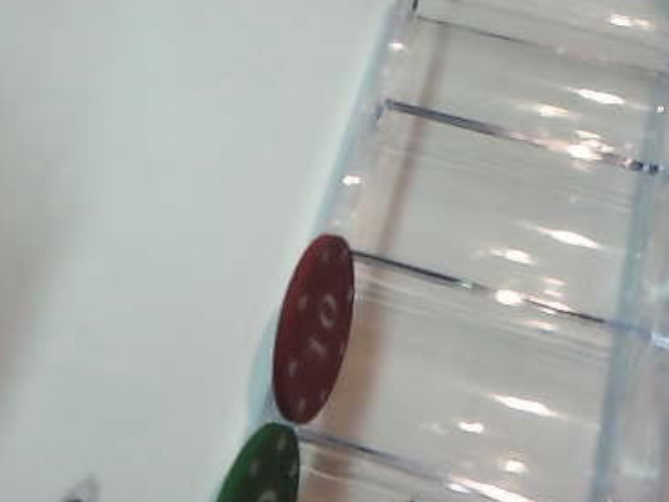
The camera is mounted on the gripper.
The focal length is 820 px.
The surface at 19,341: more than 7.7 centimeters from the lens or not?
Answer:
Yes
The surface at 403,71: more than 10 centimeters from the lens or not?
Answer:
Yes
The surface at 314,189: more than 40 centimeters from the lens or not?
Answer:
No
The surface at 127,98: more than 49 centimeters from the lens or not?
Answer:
No
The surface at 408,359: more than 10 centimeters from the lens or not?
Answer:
Yes
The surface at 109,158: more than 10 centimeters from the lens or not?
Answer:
Yes
